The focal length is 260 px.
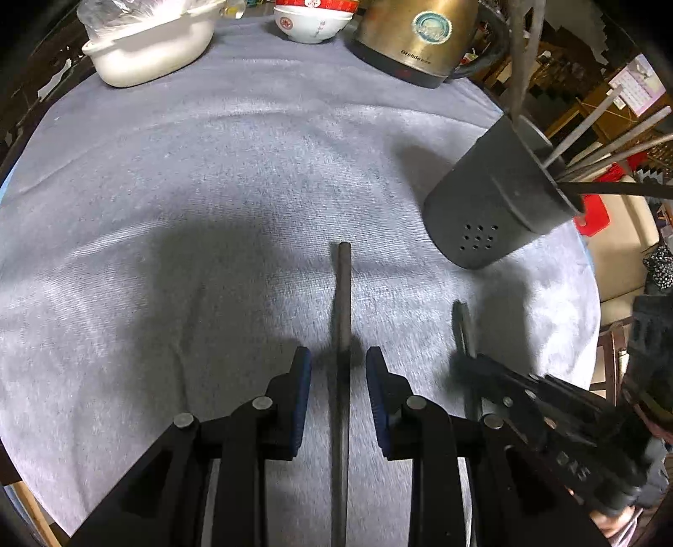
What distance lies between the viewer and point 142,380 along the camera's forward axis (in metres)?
0.103

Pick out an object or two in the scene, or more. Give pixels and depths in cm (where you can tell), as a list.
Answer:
- dark chopstick (343,294): 14.5 cm
- white lidded dish (152,46)
- brass-coloured electric kettle (416,38)
- dark grey utensil holder (496,197): 11.8 cm

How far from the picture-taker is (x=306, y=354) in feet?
0.375

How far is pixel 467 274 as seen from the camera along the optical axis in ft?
0.586

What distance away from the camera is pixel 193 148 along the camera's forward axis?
149 mm

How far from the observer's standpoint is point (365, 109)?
210 millimetres

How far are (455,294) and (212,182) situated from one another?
183 millimetres

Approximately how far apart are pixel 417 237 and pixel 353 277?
61 mm

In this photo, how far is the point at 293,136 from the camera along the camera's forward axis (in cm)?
17.4

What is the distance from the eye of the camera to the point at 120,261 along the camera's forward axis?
114 millimetres

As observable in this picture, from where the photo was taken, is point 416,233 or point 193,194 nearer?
point 193,194

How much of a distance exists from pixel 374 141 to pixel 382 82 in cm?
14.3

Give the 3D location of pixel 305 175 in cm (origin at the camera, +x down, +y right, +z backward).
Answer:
(-7.8, -2.1, -16.5)

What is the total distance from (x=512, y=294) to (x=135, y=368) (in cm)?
28.0

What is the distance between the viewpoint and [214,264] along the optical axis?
132 millimetres

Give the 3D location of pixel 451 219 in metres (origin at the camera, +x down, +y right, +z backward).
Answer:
(-0.046, 0.077, -0.156)

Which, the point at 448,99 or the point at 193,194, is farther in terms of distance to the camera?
the point at 448,99
